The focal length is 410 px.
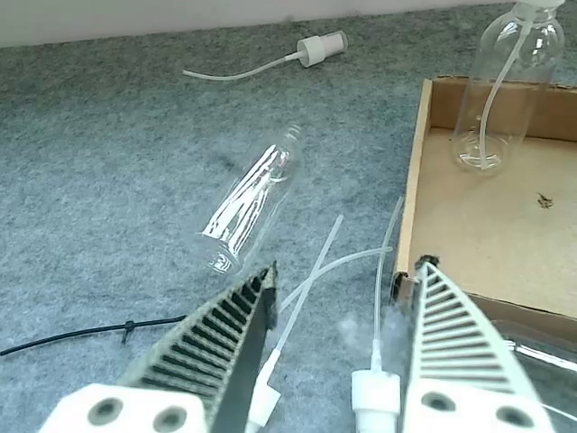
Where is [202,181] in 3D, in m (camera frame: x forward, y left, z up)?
(0.296, 0.061, 0.025)

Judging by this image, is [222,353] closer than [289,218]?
Yes

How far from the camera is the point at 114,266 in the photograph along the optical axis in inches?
10.27

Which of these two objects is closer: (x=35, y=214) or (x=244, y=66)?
(x=35, y=214)

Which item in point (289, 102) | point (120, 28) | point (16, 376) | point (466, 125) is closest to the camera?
point (16, 376)

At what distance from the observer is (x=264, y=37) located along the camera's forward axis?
396 mm

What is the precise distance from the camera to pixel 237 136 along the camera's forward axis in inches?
12.57

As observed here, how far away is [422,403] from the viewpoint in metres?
0.073

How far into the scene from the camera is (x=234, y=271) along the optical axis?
0.249 metres

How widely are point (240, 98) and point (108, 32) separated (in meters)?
0.192

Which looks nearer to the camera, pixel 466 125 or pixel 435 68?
pixel 466 125

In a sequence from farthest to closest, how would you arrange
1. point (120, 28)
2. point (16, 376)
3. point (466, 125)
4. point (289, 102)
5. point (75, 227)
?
point (120, 28), point (289, 102), point (75, 227), point (466, 125), point (16, 376)

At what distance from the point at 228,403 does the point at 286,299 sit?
0.484ft

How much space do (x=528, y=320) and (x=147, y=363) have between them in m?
0.168

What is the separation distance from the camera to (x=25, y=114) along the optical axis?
366 mm

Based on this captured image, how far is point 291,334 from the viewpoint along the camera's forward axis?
0.223 m

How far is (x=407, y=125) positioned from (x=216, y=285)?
0.598 ft

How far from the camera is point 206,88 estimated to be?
0.359m

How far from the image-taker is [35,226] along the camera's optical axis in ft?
0.943

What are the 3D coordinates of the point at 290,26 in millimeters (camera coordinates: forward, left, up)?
(402, -4, 187)

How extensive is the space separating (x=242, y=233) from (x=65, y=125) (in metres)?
0.210

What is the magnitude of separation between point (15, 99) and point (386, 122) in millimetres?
339

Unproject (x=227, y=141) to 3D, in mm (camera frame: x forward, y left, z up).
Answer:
(318, 46, 59)
